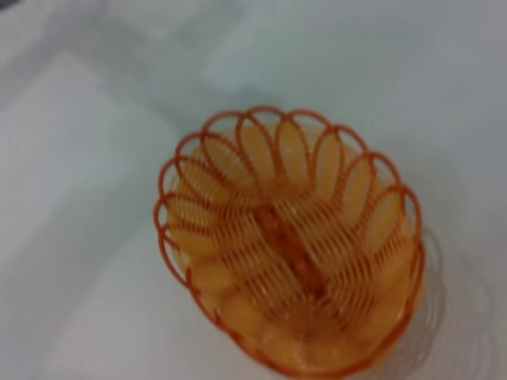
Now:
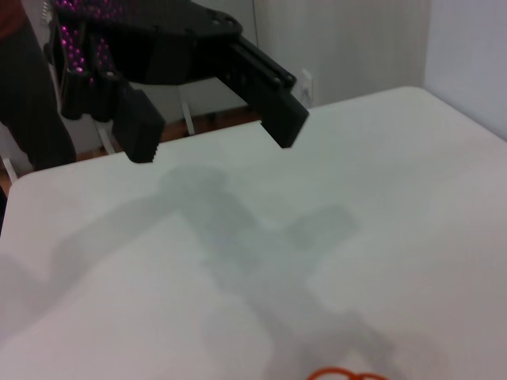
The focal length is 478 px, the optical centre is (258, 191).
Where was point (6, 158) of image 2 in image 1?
out of view
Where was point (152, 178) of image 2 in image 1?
[37, 32]
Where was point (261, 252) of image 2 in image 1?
[161, 66]
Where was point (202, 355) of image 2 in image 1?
[121, 162]
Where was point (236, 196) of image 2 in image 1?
[126, 25]
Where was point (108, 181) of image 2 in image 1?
out of view
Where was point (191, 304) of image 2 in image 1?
[102, 126]
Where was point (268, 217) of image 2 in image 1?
[161, 35]
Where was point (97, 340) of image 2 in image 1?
[20, 178]
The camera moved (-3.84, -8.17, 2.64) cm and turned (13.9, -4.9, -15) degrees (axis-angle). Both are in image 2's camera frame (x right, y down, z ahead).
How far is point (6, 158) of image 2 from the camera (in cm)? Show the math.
Same point in image 1: out of view, so can't triangulate
Depth ~ 184.9 cm
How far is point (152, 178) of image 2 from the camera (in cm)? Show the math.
Same point in image 1: (37, 32)
Lens distortion: small
Corrected for the turn = (37, 32) rotated by (-13.9, 4.9, 15) degrees = (125, 114)
Parallax in y = 114 - 178 = -64 px
Pixels from centre = 114 - 191 = -77 px
Depth = (focal length * move down - pixels from centre * move ahead) / parallax = (478 * (-8.17) - (-77) * 2.64) / (-64) = (-3905.26 - (-203.28)) / (-64) = -3701.98 / (-64) = 57.8 cm
